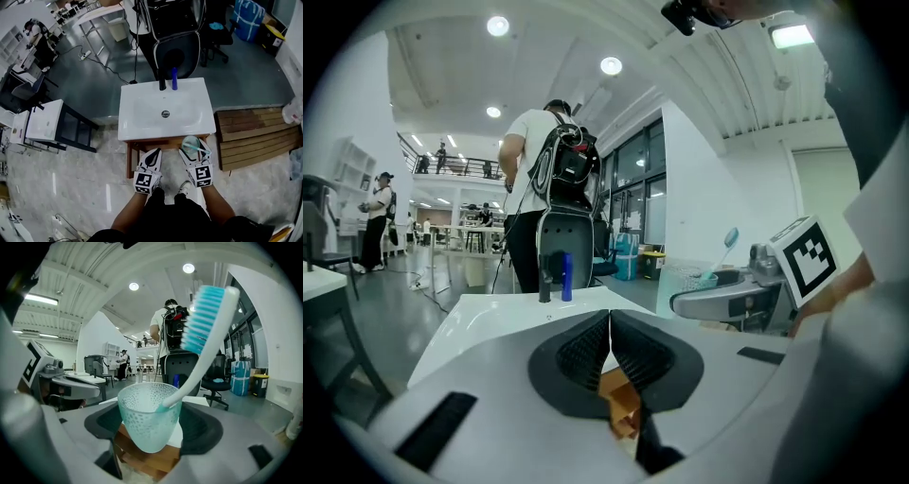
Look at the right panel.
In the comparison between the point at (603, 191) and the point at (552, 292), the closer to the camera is the point at (552, 292).
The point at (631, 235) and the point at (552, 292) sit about 2.1 m from each other.
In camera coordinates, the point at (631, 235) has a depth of 2.5 m.
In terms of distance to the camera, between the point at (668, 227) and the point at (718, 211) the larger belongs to the point at (668, 227).
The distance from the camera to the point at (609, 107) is 3.8 m.
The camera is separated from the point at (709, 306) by 0.1 m.
